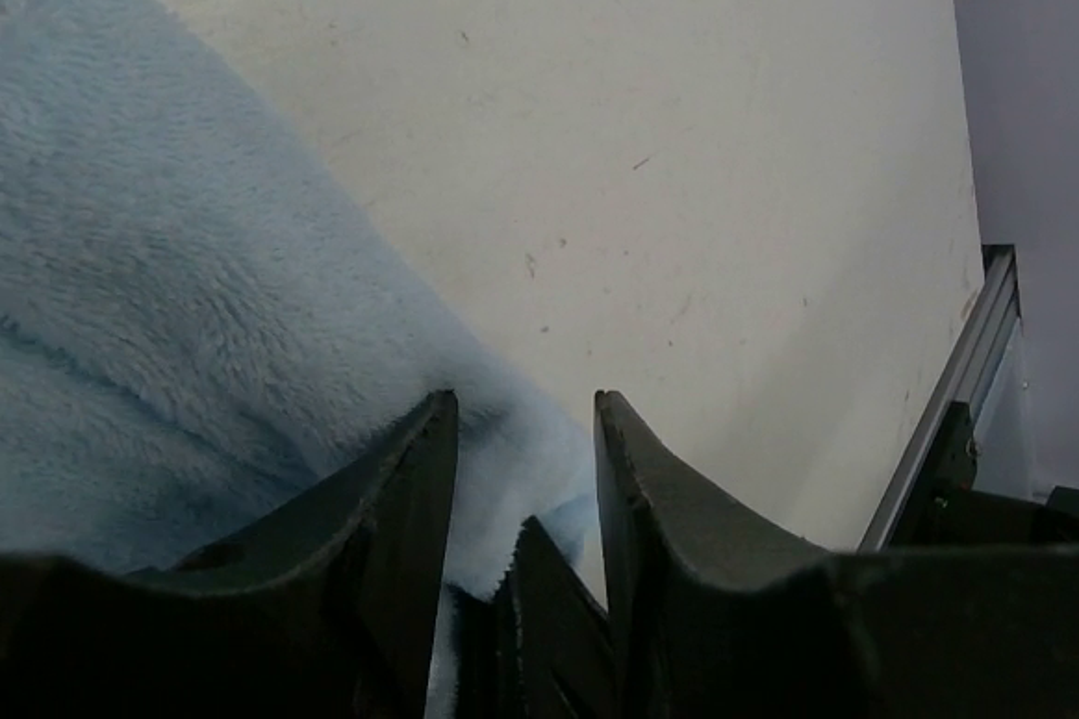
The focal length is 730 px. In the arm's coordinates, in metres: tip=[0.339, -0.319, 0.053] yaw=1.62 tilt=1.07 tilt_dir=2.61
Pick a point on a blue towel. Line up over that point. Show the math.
Blue towel: at (193, 328)
Spot straight below the gripper: (479, 390)
Gap right in the picture ~ -0.057 m
Gap up in the picture ~ 0.016 m
Picture right, in the arm's axes = (cos(yaw), sin(yaw)) = (cos(1.62), sin(1.62)) = (-0.049, 0.999)
Picture up, in the arm's axes = (-sin(yaw), cos(yaw)) = (-0.999, -0.049)
Move = gap right * picture right + gap up * picture up = -0.057 * (-0.049, 0.999) + 0.016 * (-0.999, -0.049) = (-0.013, -0.058) m
New position = tip + move = (0.339, -0.319) + (-0.013, -0.058) = (0.326, -0.377) m
Length of the move = sqrt((-0.013)**2 + (-0.058)**2) = 0.059 m
Lined up to begin with (within 0.02 m)? 0.059 >= 0.02, so no
